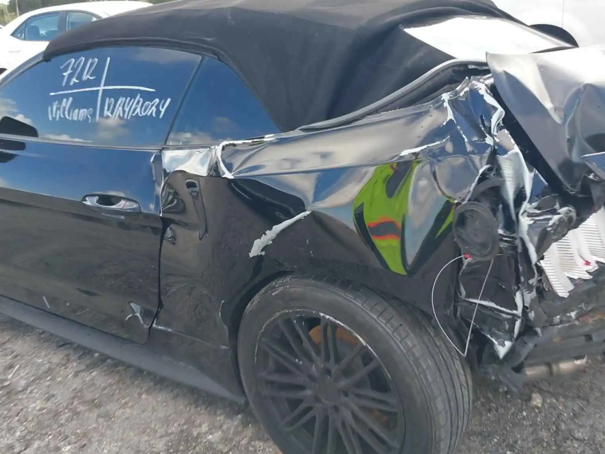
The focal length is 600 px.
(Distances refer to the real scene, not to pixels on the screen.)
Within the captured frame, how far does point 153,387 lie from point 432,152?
1.81m

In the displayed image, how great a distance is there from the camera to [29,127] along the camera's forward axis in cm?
288

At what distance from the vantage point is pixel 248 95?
223 centimetres

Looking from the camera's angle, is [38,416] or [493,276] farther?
[38,416]

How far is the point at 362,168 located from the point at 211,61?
0.92 metres

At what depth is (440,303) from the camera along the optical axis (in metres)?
1.72

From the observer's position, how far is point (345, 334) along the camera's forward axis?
192 centimetres

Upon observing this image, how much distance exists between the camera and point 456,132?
165cm

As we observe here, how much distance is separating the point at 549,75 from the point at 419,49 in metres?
0.55

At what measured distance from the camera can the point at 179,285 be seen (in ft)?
7.61

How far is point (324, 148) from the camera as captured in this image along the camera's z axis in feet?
6.19

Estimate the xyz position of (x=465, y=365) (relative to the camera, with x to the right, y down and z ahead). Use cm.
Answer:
(50, 43, 185)

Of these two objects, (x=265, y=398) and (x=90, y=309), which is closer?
(x=265, y=398)

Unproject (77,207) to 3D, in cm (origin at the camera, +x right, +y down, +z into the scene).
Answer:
(-94, -8, 252)

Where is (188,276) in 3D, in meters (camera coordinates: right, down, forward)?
(-0.43, 0.19, 2.27)

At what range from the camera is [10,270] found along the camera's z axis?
9.90ft

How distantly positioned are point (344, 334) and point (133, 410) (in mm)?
1211

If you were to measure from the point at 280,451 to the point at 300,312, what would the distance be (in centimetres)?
67

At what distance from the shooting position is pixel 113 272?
253cm

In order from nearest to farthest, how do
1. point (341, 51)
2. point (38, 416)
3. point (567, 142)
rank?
point (567, 142)
point (341, 51)
point (38, 416)

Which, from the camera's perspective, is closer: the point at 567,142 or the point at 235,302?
the point at 567,142

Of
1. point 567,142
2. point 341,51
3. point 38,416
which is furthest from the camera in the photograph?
point 38,416

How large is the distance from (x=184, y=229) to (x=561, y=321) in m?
1.31
